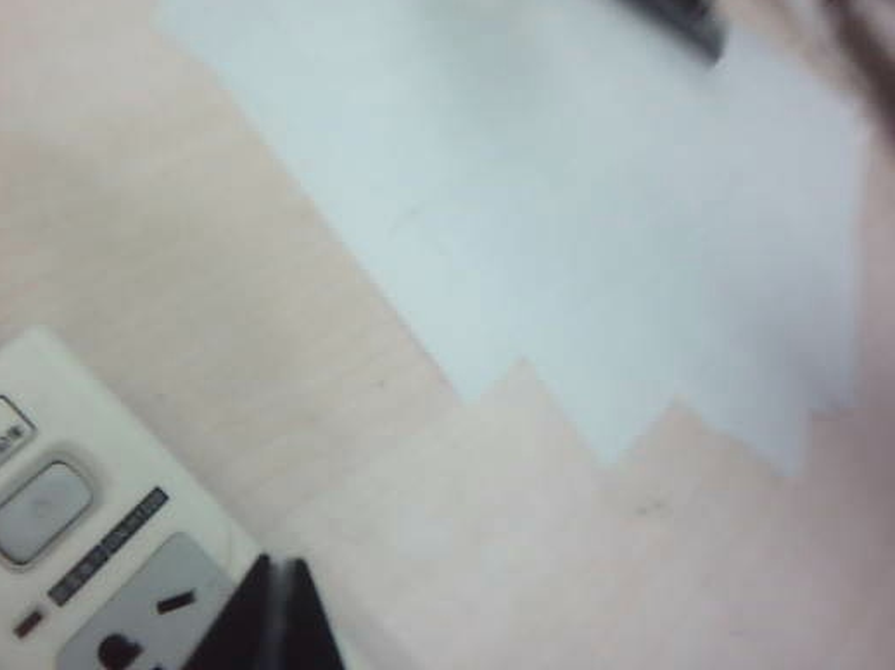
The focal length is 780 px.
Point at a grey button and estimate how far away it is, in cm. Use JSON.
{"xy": [21, 527], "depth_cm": 15.6}
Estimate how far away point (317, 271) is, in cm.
25.3
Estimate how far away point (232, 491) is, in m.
0.21
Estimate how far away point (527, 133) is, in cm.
32.4
